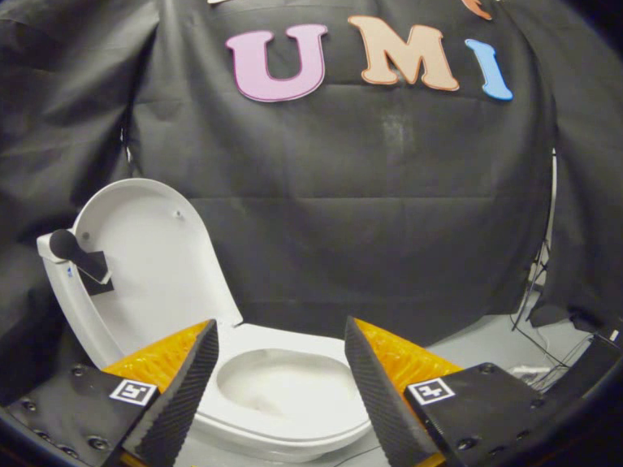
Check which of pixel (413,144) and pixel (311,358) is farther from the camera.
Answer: Pixel (413,144).
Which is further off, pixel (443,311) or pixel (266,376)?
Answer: Pixel (443,311).
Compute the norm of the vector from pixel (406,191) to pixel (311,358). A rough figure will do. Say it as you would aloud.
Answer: Fifty-four centimetres.
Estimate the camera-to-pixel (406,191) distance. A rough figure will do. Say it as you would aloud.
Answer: Seventy centimetres.
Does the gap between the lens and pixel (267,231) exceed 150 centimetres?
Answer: No.
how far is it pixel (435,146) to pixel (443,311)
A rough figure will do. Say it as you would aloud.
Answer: Sixty-two centimetres.
